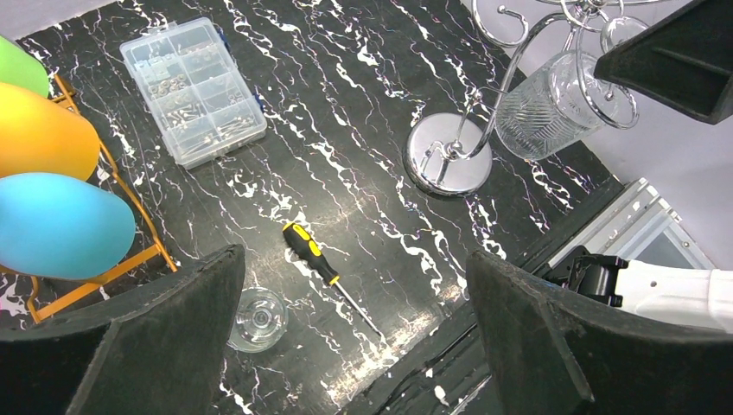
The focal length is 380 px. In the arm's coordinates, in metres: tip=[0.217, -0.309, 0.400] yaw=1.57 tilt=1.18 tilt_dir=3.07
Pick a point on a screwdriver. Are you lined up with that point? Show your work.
Screwdriver: pixel (298, 239)
Where the gripper would land if it went straight down: (309, 304)
Gap right in the picture ≈ -0.018 m
Gap up in the picture ≈ 0.084 m
Picture right, in the arm's axes = (cos(yaw), sin(yaw)) = (cos(1.57), sin(1.57)) = (0.001, 1.000)
Picture up, in the arm's axes = (-sin(yaw), cos(yaw)) = (-1.000, 0.001)
Move = gap right × picture right + gap up × picture up = -0.018 × (0.001, 1.000) + 0.084 × (-1.000, 0.001) = (-0.084, -0.018) m
New position = tip + move = (0.217, -0.309) + (-0.084, -0.018) = (0.133, -0.327) m
Distance to move = √((-0.084)² + (-0.018)²) = 0.086 m
Lined up (within 0.02 m)? 0.086 ≥ 0.02, so no
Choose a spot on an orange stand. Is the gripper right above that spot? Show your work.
Orange stand: pixel (156, 250)
Where the gripper would land if it went straight down: (309, 304)
Gap right in the picture ≈ -0.190 m
Gap up in the picture ≈ 0.059 m
Picture right, in the arm's axes = (cos(yaw), sin(yaw)) = (cos(1.57), sin(1.57)) = (0.001, 1.000)
Picture up, in the arm's axes = (-sin(yaw), cos(yaw)) = (-1.000, 0.001)
Move = gap right × picture right + gap up × picture up = -0.190 × (0.001, 1.000) + 0.059 × (-1.000, 0.001) = (-0.059, -0.190) m
New position = tip + move = (0.217, -0.309) + (-0.059, -0.190) = (0.158, -0.499) m
Distance to move = √((-0.059)² + (-0.190)²) = 0.199 m
Lined up (within 0.02 m)? 0.199 ≥ 0.02, so no
